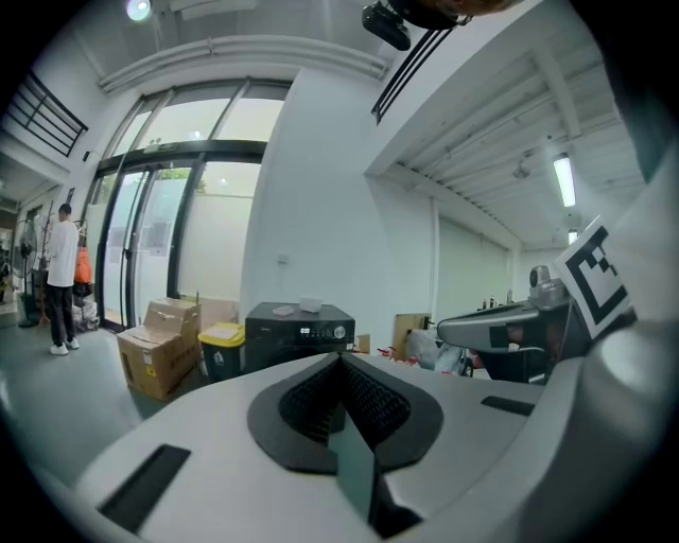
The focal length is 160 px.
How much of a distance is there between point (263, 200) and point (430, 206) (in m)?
2.297

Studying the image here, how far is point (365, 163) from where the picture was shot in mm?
1757

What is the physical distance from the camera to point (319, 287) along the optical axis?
1.619m

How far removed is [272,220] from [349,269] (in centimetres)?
95.4

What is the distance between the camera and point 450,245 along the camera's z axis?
2.484m

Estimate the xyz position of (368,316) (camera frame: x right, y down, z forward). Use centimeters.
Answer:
(32.9, 50.7, 178.3)

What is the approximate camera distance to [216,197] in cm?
158.8

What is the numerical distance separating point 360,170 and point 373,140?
39.6cm

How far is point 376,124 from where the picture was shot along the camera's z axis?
1730 mm

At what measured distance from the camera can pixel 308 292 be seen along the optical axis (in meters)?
1.581

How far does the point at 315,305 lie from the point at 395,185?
1938 mm

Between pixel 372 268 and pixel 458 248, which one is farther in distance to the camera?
pixel 458 248

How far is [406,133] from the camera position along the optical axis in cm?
108.7

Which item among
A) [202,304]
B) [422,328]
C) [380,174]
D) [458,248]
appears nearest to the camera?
[202,304]

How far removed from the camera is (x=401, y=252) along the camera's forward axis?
76.88 inches

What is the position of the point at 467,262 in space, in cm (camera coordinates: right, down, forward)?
(249.1, -19.5, 265.2)

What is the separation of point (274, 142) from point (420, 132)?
1548 millimetres

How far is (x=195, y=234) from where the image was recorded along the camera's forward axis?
59.15 inches

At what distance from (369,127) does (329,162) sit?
102.3cm

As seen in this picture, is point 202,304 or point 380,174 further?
point 380,174

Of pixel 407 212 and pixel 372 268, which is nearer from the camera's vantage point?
pixel 372 268

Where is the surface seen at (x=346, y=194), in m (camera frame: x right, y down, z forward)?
(0.075, -0.898, 1.736)

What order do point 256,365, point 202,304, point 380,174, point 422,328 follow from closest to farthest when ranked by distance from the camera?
1. point 256,365
2. point 202,304
3. point 380,174
4. point 422,328
